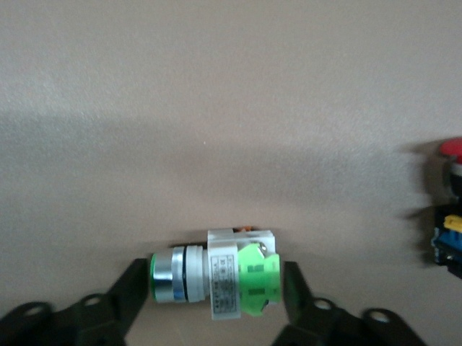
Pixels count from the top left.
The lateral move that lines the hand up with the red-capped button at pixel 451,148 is 13.2 centimeters to the right.
